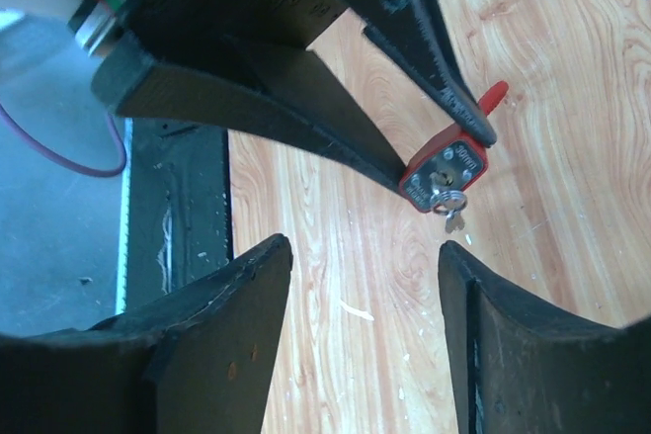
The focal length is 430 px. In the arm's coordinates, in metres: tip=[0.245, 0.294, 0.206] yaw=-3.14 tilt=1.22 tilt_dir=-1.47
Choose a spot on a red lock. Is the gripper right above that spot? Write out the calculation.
Red lock: at (449, 162)
Where the gripper would land: (441, 295)
Error right in the image ≈ 0.031 m
Error up in the image ≈ 0.031 m
Image right, in the arm's axes = (cos(yaw), sin(yaw)) = (cos(-3.14), sin(-3.14)) = (-1.000, -0.002)
Image up, in the arm's axes = (-sin(yaw), cos(yaw)) = (0.002, -1.000)
Move = error right × image right + error up × image up = 0.031 × (-1.000, -0.002) + 0.031 × (0.002, -1.000) = (-0.031, -0.031) m
New position = tip + move = (0.245, 0.294) + (-0.031, -0.031) = (0.214, 0.263) m
Distance to move = √((-0.031)² + (-0.031)²) = 0.044 m
Lined up (within 0.02 m)? 0.044 ≥ 0.02, so no
